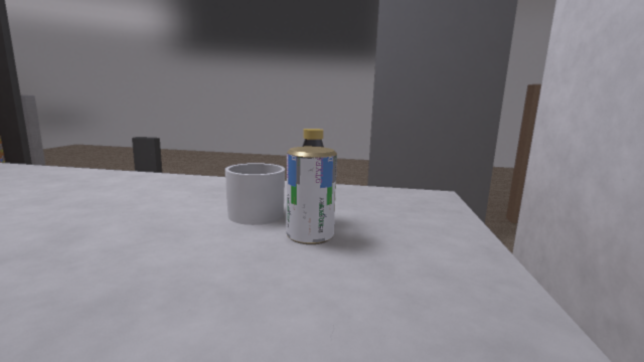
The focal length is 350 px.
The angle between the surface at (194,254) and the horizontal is 0°.
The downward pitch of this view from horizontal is 13°.
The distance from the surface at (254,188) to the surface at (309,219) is 11.0 centimetres.
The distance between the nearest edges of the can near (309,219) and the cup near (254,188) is 4.2 centimetres.
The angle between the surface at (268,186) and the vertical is 0°.
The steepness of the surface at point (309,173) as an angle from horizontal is 90°.
